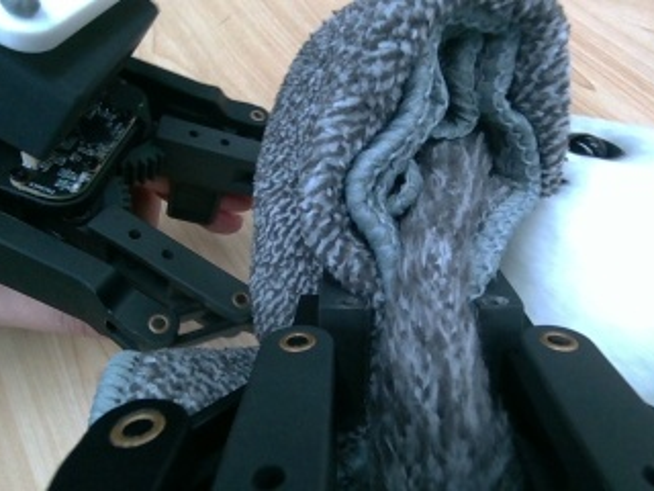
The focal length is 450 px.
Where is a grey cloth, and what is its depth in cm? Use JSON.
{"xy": [411, 150], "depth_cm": 8.2}
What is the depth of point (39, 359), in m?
0.23
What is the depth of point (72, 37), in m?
0.11
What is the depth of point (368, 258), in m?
0.08
